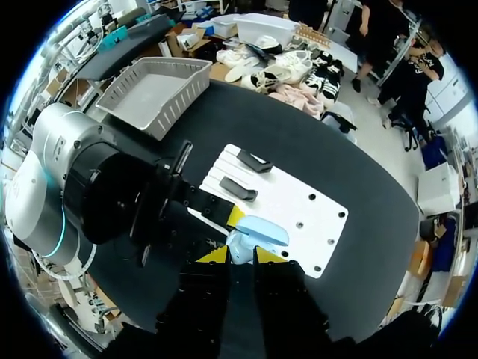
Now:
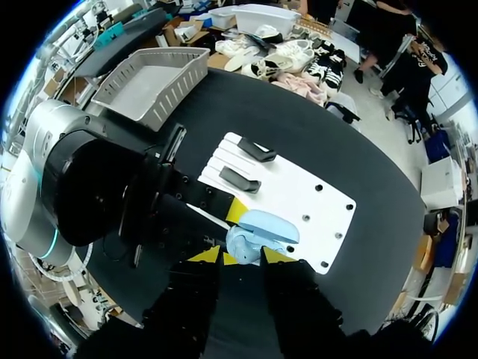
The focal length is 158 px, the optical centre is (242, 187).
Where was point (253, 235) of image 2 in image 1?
[248, 237]
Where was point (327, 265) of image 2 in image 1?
[320, 269]
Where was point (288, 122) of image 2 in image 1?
[285, 134]
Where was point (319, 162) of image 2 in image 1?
[313, 173]
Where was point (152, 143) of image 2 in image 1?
[158, 153]
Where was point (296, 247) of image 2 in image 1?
[290, 252]
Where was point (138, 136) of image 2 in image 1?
[141, 144]
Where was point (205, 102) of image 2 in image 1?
[206, 113]
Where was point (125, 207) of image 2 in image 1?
[137, 211]
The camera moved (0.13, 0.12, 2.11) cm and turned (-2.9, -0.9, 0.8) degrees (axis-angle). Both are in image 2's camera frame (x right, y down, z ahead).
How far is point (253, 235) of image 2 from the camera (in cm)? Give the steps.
In image 1: (248, 237)
Lens distortion: small
Without the rotation = (248, 237) rotated by (2.9, 0.9, -0.8) degrees = (251, 228)
Parallax in y = 228 - 235 = -7 px, too small to triangulate
Estimated depth ≈ 11.4 cm
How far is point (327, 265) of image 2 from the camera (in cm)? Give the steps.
In image 1: (320, 269)
Lens distortion: too large to triangulate
Estimated depth ≈ 23.4 cm
